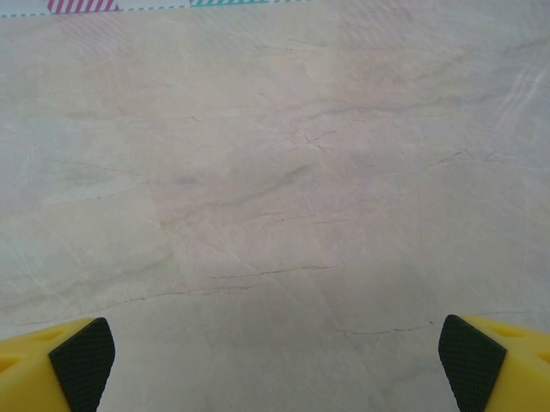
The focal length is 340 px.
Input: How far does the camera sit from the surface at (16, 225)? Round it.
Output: 20 cm.
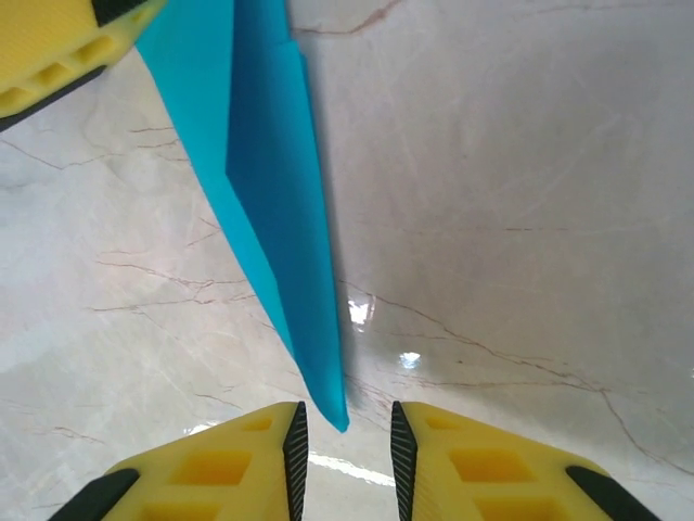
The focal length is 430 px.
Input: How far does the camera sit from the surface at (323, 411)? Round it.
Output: 12 cm.
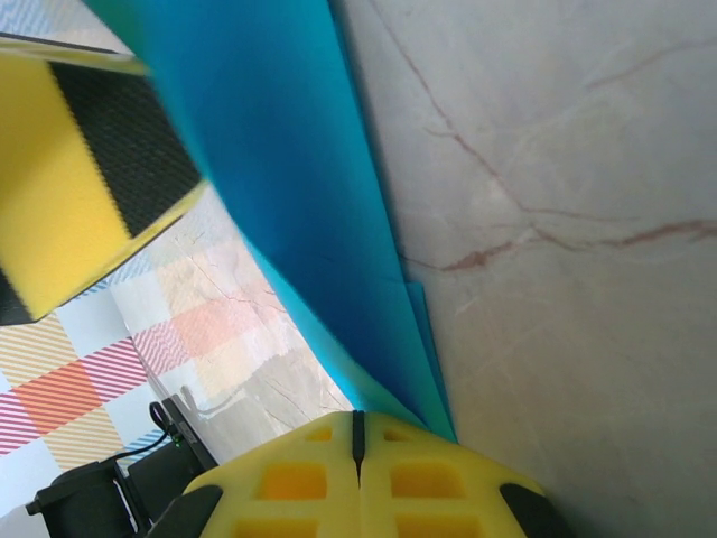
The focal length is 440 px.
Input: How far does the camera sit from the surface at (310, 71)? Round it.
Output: 6 cm.
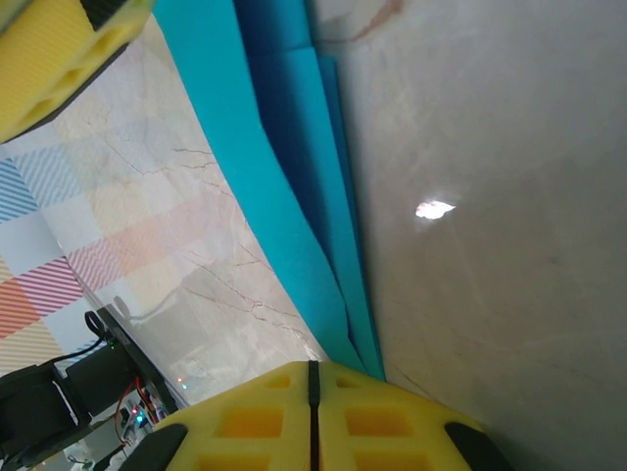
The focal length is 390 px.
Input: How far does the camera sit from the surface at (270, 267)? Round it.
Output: 9 cm.
